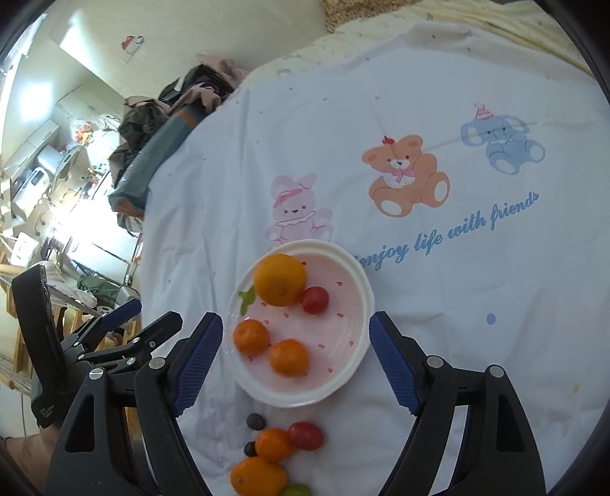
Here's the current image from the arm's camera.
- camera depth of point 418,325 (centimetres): 18.9
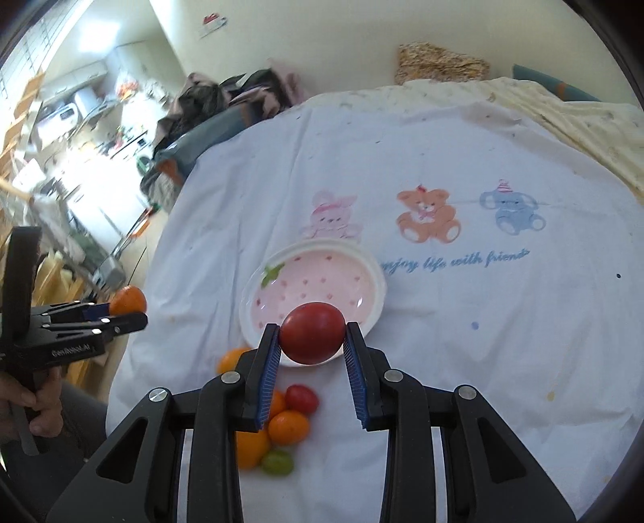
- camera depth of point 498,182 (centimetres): 35.4
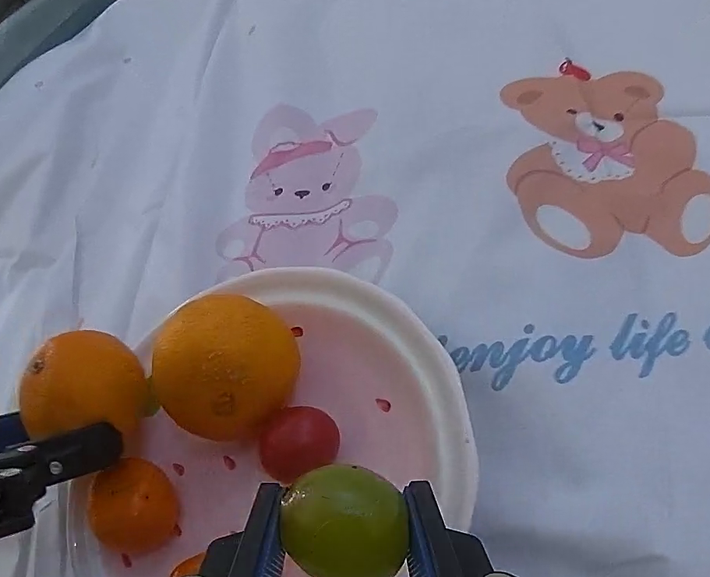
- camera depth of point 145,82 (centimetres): 42.2
